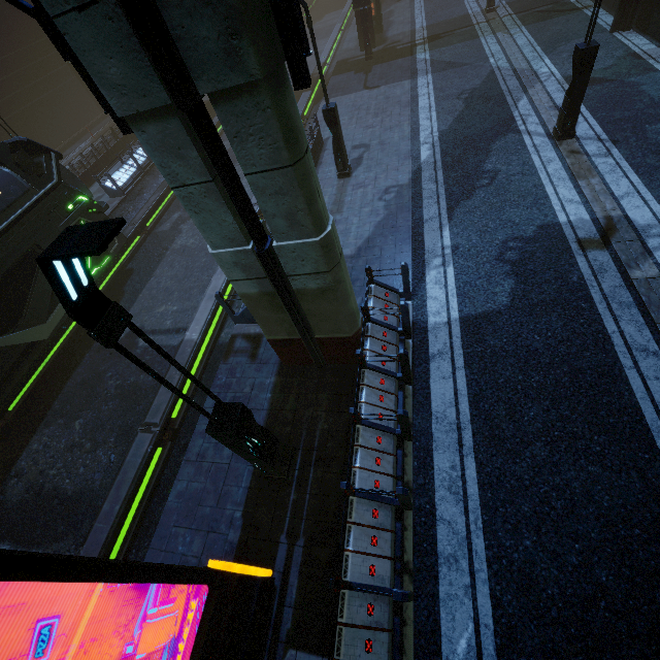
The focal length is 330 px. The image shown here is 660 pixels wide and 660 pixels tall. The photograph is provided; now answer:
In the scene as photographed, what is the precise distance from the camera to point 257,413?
7645 millimetres

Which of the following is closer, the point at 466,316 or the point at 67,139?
the point at 466,316

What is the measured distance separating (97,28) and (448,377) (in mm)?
7268

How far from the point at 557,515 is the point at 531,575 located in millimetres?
994

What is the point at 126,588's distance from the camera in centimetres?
696

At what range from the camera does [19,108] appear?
2602 centimetres

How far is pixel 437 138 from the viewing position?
43.3 ft

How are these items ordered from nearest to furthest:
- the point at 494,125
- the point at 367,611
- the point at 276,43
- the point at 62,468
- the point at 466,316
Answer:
the point at 276,43 → the point at 367,611 → the point at 466,316 → the point at 62,468 → the point at 494,125

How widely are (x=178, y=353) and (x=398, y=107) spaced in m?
15.1

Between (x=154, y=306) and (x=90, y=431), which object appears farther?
(x=154, y=306)

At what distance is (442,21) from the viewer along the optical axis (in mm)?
22688

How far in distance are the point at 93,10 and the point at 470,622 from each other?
850 centimetres

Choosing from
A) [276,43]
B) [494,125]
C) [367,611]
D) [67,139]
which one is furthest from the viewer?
[67,139]

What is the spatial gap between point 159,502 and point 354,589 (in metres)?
5.75

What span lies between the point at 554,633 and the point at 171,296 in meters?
13.8

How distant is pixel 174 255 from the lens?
1493 centimetres

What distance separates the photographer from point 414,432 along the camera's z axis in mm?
6492

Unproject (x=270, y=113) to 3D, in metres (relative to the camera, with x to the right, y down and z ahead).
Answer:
(-0.66, -2.41, 3.68)

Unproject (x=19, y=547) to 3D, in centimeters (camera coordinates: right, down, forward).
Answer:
(-780, 545, 828)

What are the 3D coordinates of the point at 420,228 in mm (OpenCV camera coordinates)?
(2775, -3124, 10148)

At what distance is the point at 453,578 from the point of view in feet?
16.5

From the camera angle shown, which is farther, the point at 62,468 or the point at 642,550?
the point at 62,468

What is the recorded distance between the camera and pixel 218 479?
6.92 metres
